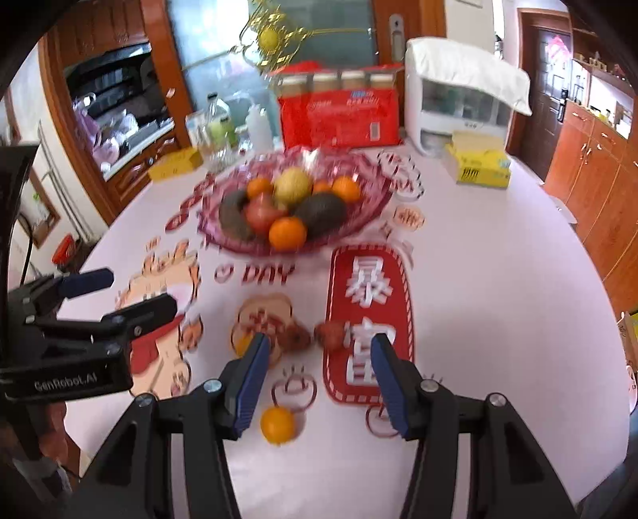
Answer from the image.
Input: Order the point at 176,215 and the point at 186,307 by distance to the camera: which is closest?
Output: point at 186,307
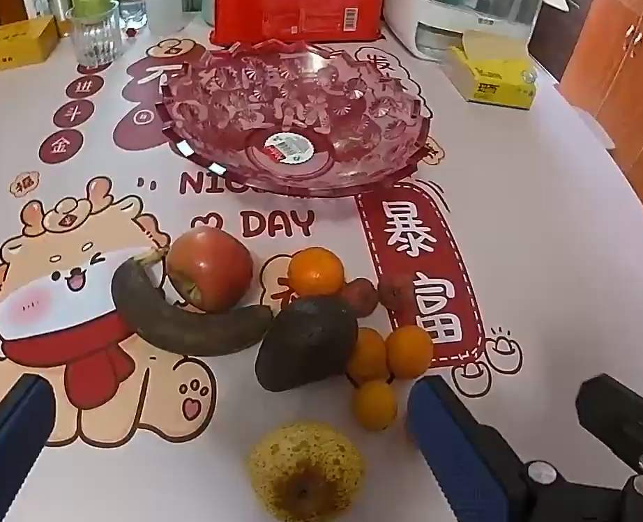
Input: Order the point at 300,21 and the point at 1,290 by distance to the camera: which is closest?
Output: point at 1,290
